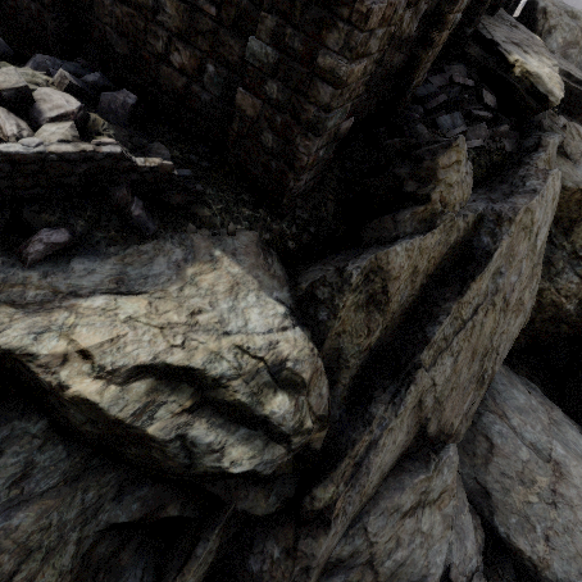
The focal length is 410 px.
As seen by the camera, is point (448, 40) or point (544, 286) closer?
point (448, 40)

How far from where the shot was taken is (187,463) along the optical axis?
452cm

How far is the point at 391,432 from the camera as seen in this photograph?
22.3ft

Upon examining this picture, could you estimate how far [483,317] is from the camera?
9466 millimetres

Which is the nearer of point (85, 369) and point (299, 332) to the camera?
point (85, 369)

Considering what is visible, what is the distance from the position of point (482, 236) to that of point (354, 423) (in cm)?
538

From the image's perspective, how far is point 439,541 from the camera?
8.86m

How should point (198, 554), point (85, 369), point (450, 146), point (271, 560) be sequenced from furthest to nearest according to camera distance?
point (450, 146)
point (271, 560)
point (198, 554)
point (85, 369)

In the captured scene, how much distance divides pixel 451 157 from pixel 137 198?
5.34 m

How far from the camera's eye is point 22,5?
6710 mm

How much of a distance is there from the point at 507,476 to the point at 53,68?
563 inches

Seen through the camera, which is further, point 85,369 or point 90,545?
point 90,545

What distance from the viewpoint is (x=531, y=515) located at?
37.5 feet

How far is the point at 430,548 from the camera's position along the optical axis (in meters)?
8.60

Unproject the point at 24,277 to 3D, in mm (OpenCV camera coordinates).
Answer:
(-2880, -150, 4403)

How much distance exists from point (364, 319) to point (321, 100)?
3211mm

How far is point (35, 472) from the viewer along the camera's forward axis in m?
4.14

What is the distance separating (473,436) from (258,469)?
999cm

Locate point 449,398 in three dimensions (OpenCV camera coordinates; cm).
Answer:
(344, 231, 904)

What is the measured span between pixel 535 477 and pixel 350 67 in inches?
486

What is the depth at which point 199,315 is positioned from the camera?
15.9 feet

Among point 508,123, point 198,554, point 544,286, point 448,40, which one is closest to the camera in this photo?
point 198,554

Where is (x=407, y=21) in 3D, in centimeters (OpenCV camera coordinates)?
(189, -441, 657)
